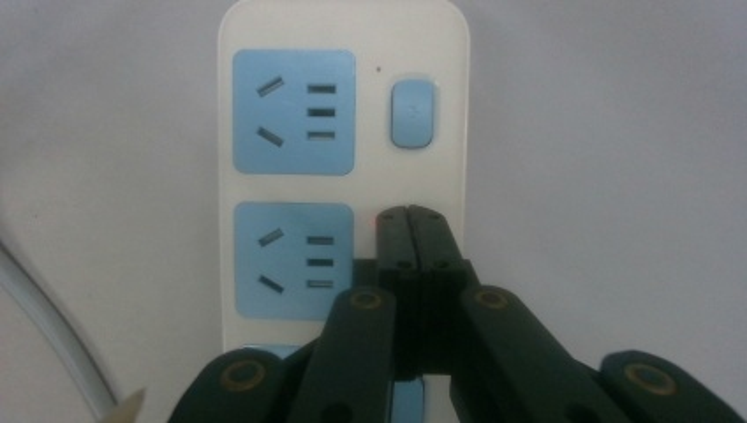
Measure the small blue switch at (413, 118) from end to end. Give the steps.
Actual span ≈ 1.8 cm
Endpoints: (413, 80), (413, 148)
Apparent span = 148 - 80 = 68 px
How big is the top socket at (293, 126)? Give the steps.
Actual span ≈ 3.4 cm
Endpoints: (293, 50), (293, 173)
Apparent span = 173 - 50 = 123 px
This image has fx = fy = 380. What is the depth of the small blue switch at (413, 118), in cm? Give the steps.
Depth = focal length * actual span / apparent span = 380 * 1.8 / 68 = 10.1 cm
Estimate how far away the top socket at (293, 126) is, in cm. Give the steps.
Depth = focal length * actual span / apparent span = 380 * 3.4 / 123 = 10.5 cm
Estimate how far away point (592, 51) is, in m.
0.129
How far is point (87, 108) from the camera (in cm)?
13.6
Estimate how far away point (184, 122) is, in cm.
13.6
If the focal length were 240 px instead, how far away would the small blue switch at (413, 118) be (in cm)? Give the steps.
Depth = focal length * actual span / apparent span = 240 * 1.8 / 68 = 6.4 cm
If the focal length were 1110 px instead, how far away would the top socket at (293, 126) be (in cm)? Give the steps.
Depth = focal length * actual span / apparent span = 1110 * 3.4 / 123 = 30.7 cm
